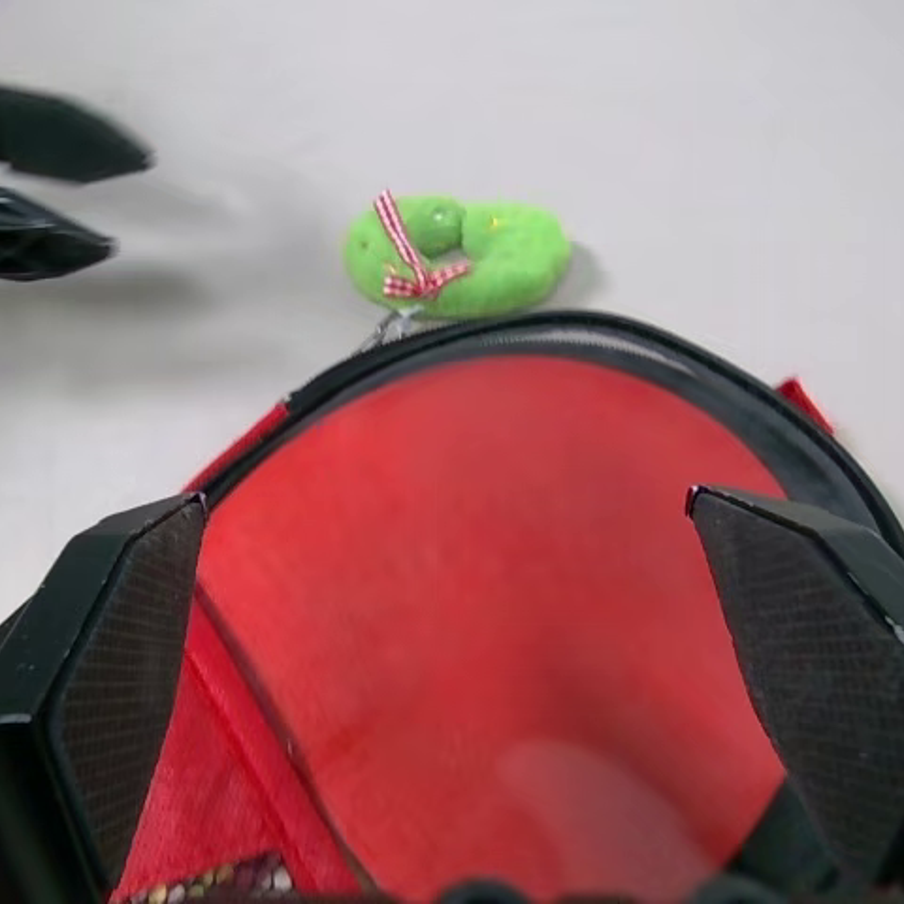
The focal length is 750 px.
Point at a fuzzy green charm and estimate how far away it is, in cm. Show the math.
Location: (516, 249)
Endpoints: (345, 248), (566, 269)
Span in the image = sqrt((566 - 345)**2 + (269 - 248)**2) = 222 px
Physical span ~ 7.8 cm
Distance = focal length * physical span / span in the image = 750 * 7.8 / 222 = 26.4 cm
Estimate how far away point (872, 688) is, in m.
0.066
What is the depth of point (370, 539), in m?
0.195
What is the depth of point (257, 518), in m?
0.202
